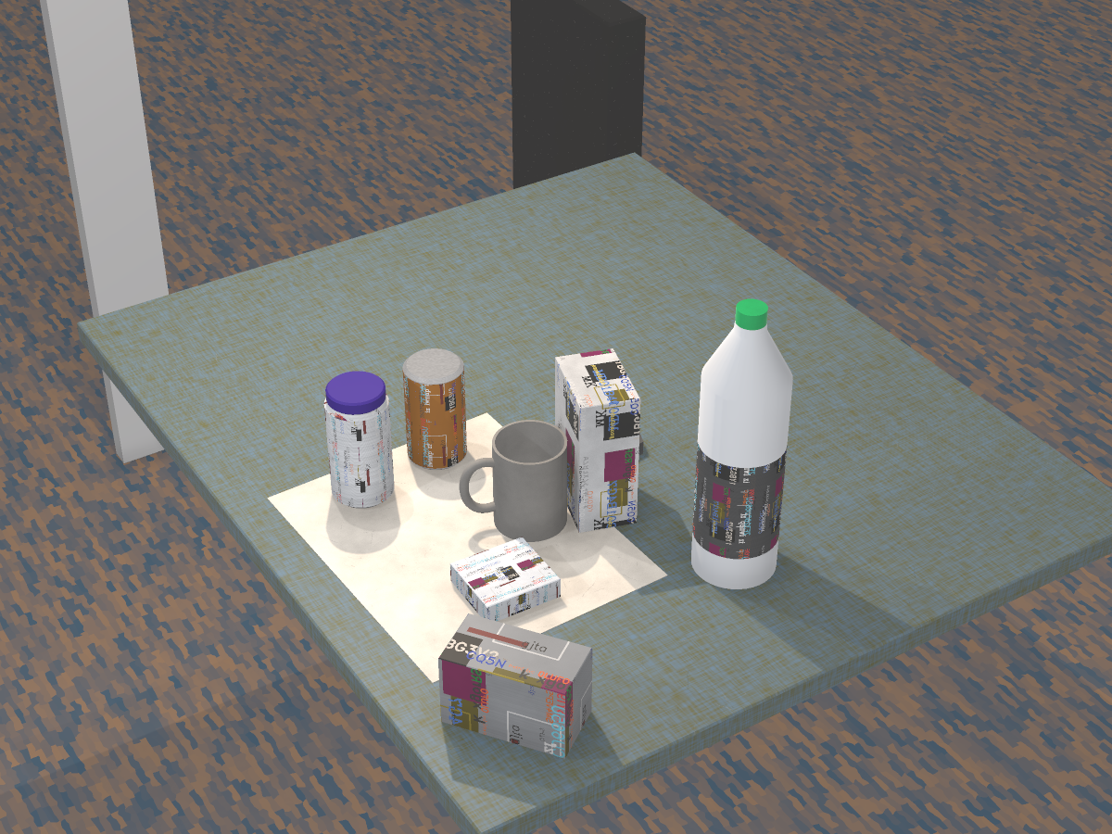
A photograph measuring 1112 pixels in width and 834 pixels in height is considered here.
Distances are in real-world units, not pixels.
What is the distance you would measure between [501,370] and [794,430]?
35.5 centimetres

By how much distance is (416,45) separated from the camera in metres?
5.110

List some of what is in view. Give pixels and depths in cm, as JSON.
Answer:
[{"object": "box", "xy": [505, 580], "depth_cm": 189.1}, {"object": "jar", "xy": [359, 439], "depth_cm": 196.3}]

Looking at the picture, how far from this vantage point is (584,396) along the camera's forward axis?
6.273 ft

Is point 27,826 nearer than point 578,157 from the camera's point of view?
Yes

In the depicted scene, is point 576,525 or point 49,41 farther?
point 49,41

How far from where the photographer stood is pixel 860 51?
16.678ft

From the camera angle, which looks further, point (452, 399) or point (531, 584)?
point (452, 399)

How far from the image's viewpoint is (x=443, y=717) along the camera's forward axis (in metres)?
1.761

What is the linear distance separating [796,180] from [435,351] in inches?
102.33

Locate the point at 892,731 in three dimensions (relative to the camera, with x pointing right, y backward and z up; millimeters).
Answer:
(539, -3023, -503)

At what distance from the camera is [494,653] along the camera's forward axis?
172.2 cm

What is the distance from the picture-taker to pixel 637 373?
2.232 m

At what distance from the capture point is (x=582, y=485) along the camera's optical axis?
1.953 meters

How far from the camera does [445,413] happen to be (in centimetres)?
203.2

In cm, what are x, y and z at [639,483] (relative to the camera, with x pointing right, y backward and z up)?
(9.1, -206.1, -7.2)

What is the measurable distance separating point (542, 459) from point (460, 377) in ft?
0.411

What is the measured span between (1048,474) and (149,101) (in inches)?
129.97
